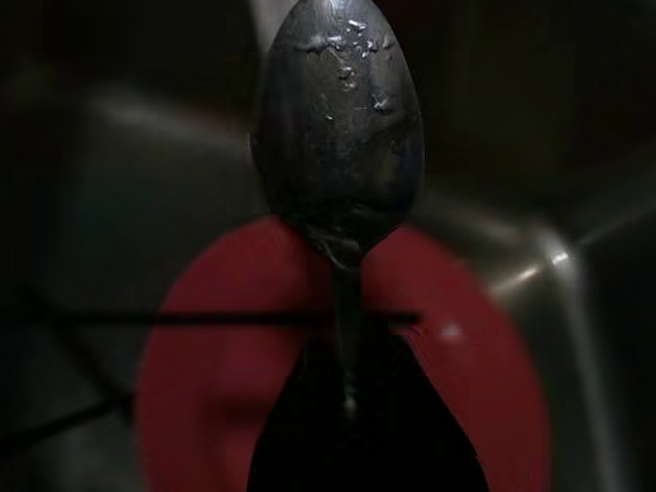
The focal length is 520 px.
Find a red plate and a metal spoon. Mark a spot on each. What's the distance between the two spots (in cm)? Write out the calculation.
Red plate: at (210, 385), depth ≈ 22.9 cm
Metal spoon: at (336, 138), depth ≈ 10.8 cm
Difference in the image plane ≈ 9.6 cm
Depth difference = 22.9 - 10.8 = 12.1 cm
Total distance = sqrt(difference in the image plane^2 + depth difference^2) = sqrt(9.6^2 + 12.1^2) = 15.4 cm
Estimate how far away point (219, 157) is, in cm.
33.9
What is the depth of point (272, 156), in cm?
11.4
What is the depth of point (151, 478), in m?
0.191
